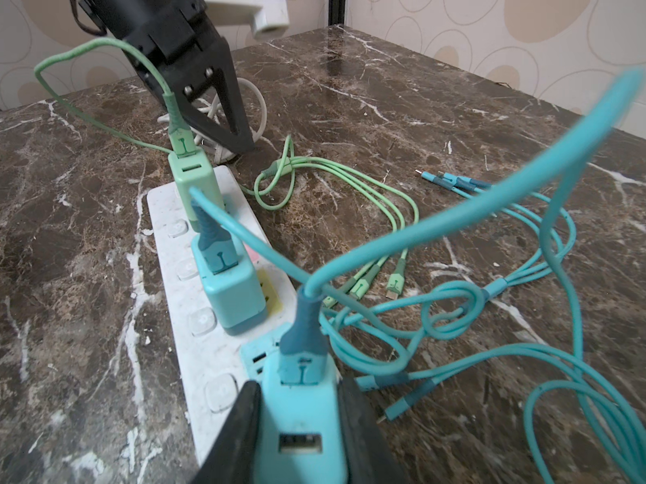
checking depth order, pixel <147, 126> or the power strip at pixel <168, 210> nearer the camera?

The power strip at pixel <168, 210>.

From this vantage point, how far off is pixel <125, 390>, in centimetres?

16.3 centimetres.

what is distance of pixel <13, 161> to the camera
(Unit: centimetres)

31.2 centimetres.

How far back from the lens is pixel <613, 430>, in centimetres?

16.1 centimetres.

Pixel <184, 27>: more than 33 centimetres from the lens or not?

No.

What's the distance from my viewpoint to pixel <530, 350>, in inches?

7.2 inches.

